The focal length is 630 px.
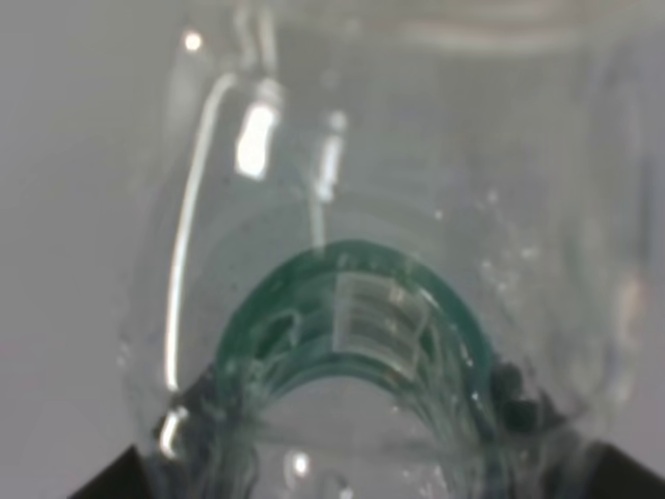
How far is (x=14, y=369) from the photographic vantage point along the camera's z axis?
25.7 centimetres

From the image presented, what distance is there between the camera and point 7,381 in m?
0.26

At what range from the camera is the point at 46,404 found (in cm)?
26.2

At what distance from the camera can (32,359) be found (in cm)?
25.9
